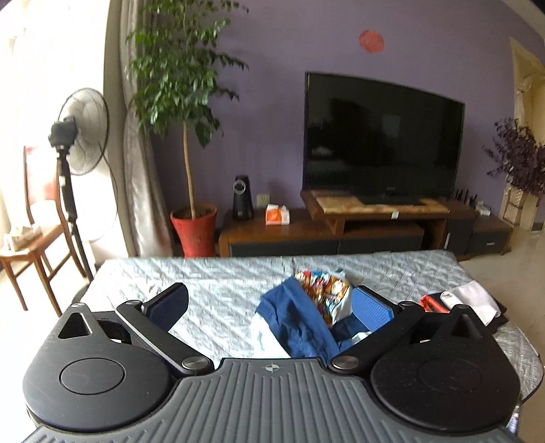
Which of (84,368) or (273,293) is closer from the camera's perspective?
(84,368)

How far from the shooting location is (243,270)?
790 mm

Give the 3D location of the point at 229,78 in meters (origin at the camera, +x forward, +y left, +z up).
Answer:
(1.304, 0.248, 0.894)

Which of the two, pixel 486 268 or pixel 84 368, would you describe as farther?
pixel 486 268

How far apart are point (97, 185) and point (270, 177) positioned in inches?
40.91

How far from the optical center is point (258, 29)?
1181mm

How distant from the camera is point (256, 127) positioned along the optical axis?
1.453 m

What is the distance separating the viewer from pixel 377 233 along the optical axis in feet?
4.336

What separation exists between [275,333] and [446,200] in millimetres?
1588

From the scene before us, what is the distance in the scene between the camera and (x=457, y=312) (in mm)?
76

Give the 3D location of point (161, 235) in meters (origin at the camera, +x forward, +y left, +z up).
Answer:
(1.356, 0.623, -0.026)

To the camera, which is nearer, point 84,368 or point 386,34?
point 84,368

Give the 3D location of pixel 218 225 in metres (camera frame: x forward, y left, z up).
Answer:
(1.507, 0.314, 0.033)

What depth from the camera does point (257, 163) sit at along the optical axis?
154.9 centimetres

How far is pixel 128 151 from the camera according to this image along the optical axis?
3.650ft

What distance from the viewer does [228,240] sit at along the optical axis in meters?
1.272

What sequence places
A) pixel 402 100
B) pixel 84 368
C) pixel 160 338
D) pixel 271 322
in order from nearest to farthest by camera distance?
pixel 84 368, pixel 160 338, pixel 271 322, pixel 402 100

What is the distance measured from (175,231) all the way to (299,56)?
129.5cm

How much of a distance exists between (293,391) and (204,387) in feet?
0.069

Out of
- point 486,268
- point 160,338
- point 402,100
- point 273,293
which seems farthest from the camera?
point 486,268

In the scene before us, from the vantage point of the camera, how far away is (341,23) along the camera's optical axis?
1183mm

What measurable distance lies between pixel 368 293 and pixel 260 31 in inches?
64.08

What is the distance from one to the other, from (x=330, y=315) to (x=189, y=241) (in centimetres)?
90.7
